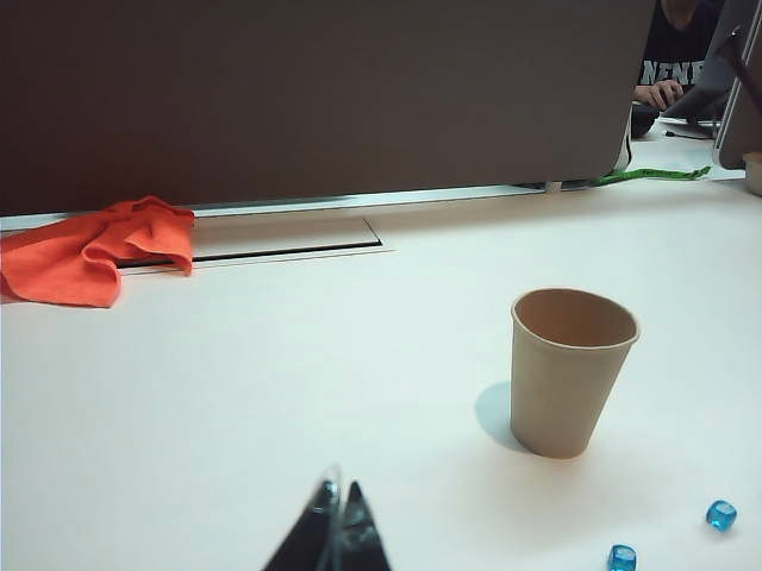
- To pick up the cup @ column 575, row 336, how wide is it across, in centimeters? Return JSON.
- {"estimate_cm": 6.1}
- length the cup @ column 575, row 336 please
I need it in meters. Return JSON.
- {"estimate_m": 0.109}
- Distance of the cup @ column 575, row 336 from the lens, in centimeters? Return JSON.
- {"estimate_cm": 37.0}
